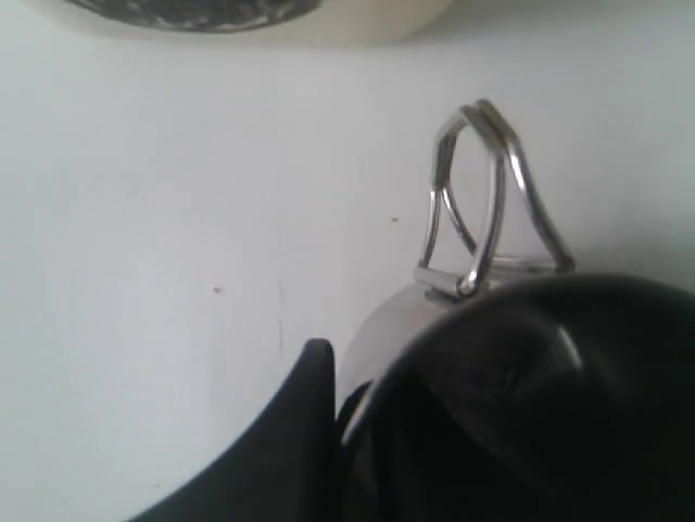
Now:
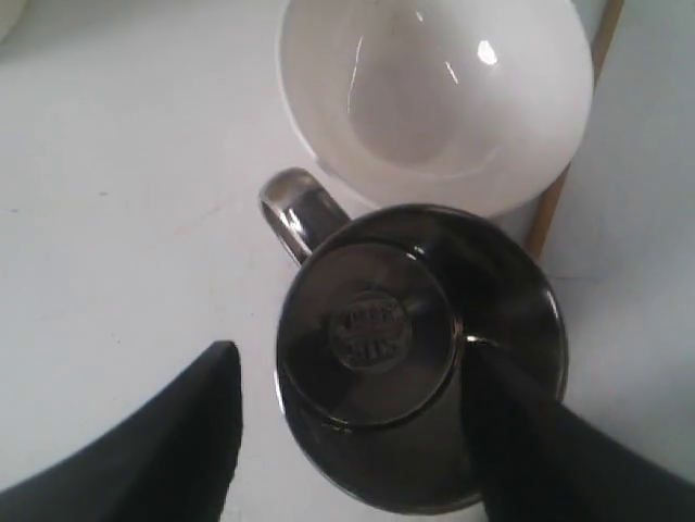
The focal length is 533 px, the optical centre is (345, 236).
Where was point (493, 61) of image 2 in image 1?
out of view
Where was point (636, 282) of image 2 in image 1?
out of view
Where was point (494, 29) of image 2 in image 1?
out of view
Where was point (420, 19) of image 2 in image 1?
out of view
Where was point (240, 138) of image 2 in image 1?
[657, 190]
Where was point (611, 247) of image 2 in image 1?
out of view
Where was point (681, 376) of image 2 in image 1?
out of view
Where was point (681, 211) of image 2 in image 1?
out of view
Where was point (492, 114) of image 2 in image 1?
out of view
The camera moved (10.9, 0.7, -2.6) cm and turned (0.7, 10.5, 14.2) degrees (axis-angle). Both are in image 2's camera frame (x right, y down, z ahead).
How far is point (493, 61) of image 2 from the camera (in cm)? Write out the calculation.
Same point in image 1: out of view, so can't triangulate
Depth ≈ 25.0 cm
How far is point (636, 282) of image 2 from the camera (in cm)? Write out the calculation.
Same point in image 1: out of view, so can't triangulate
Depth ≈ 24.8 cm
